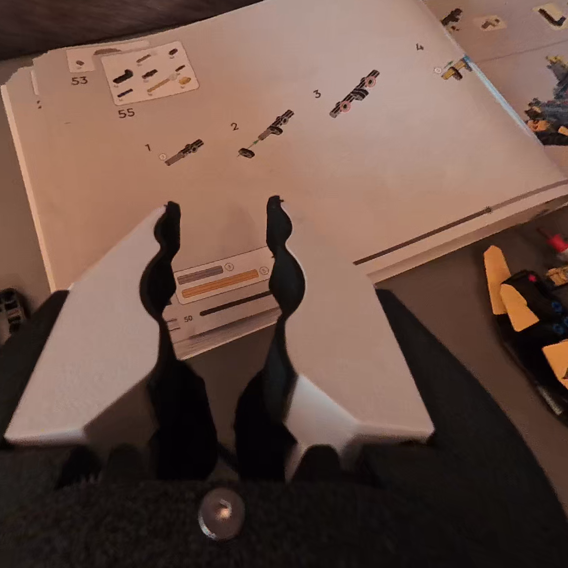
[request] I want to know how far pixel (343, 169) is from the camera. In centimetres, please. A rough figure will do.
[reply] approximately 22 centimetres
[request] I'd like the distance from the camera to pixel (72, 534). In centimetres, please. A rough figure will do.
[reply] approximately 5 centimetres
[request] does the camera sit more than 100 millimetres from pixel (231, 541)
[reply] no
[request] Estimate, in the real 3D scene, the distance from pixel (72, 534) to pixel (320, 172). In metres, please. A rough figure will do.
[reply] approximately 0.20 metres
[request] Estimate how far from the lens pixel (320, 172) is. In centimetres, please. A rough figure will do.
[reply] approximately 22 centimetres
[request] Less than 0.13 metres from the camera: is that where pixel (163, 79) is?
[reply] no
